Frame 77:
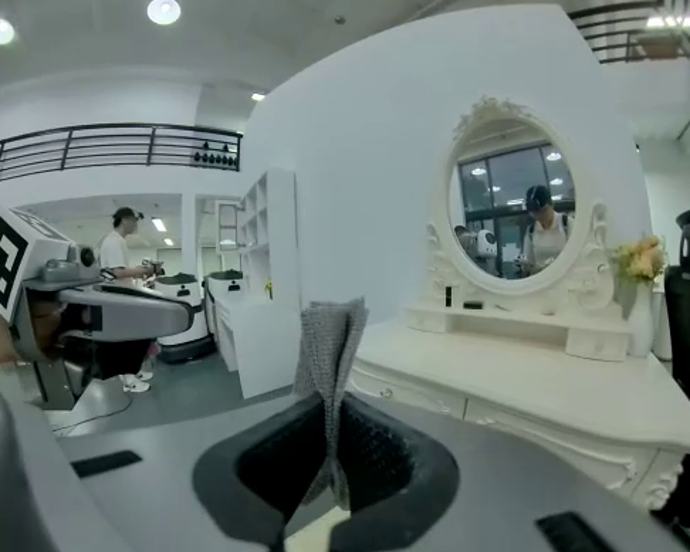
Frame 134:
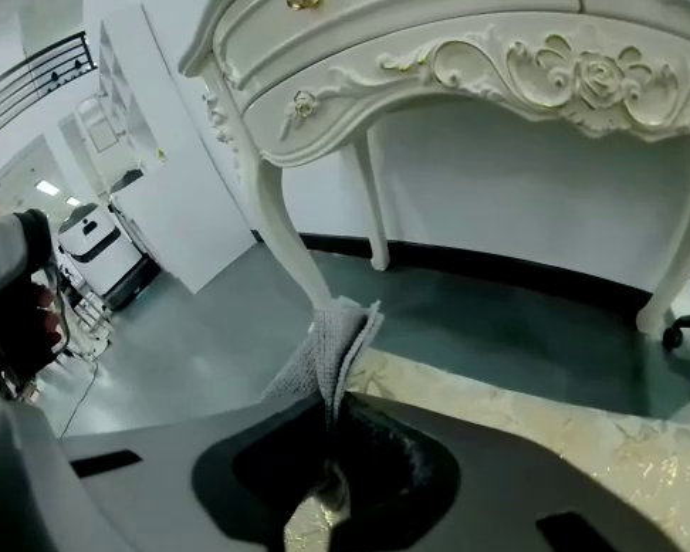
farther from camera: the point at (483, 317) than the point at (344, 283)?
No.

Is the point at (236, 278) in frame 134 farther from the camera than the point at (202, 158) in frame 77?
No.

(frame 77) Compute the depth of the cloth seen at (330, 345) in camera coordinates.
10.3 centimetres.

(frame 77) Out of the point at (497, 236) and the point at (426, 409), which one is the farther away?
The point at (497, 236).

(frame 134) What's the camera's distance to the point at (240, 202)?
126.1 centimetres.

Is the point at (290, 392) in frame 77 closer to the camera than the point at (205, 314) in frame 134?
No.

